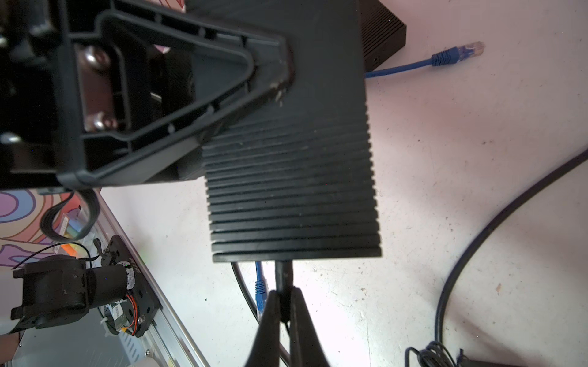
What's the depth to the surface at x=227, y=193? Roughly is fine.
~8 cm.
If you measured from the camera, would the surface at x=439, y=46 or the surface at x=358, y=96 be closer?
The surface at x=358, y=96.
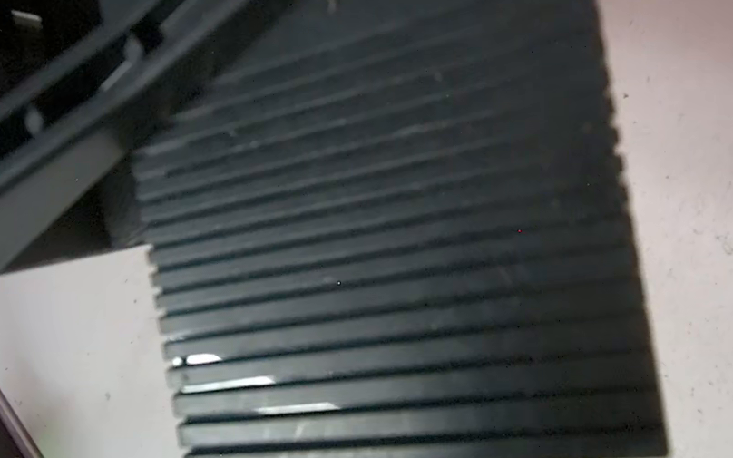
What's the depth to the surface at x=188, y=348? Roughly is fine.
~8 cm.
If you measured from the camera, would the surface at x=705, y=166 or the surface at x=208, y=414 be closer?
The surface at x=208, y=414.
